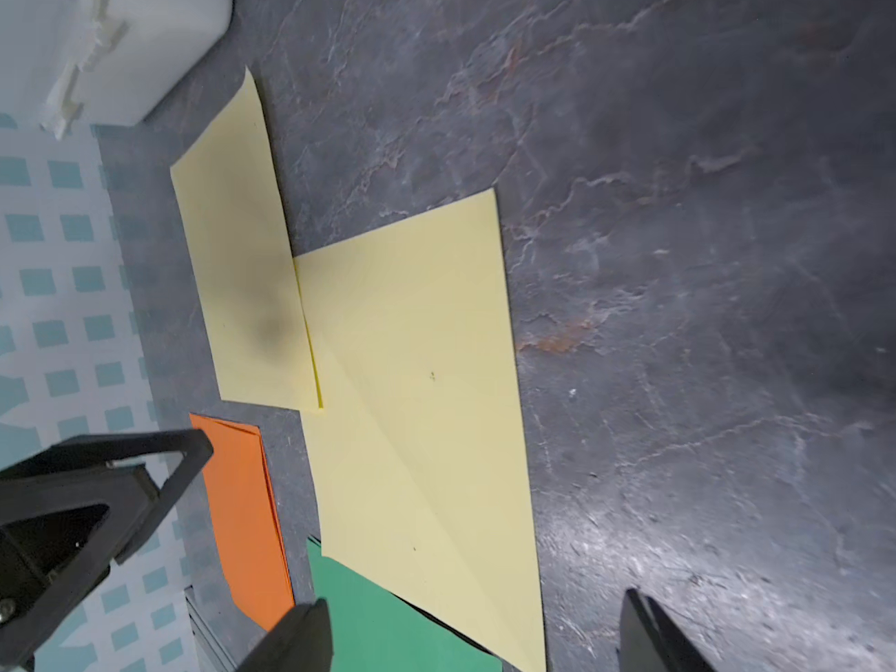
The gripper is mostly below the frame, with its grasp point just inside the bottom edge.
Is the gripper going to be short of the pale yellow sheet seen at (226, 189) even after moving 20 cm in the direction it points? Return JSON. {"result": true}
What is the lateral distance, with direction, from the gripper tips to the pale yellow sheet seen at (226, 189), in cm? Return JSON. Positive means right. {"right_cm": -17.3}
